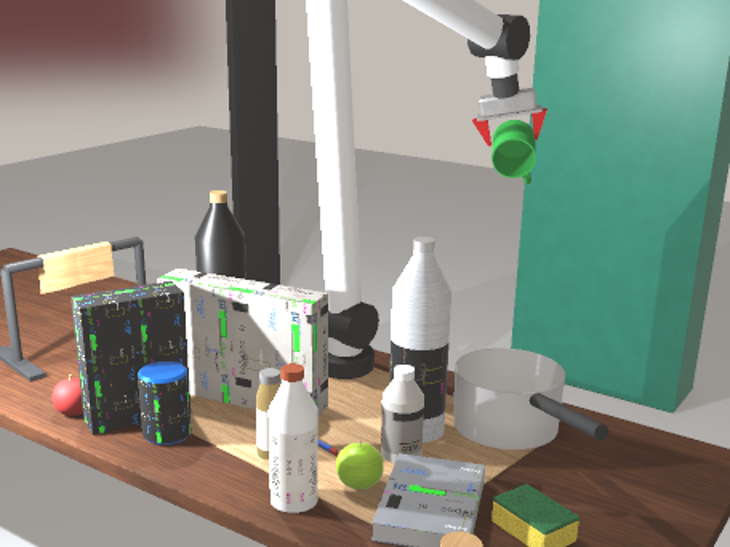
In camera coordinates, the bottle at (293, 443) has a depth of 119 cm.
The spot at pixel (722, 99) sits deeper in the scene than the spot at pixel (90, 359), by 119 cm.
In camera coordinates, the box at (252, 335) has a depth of 146 cm.
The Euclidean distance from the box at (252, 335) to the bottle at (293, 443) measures 31 cm.
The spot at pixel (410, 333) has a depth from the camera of 135 cm.
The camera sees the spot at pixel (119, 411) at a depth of 142 cm.
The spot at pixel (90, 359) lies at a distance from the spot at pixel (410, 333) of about 48 cm.
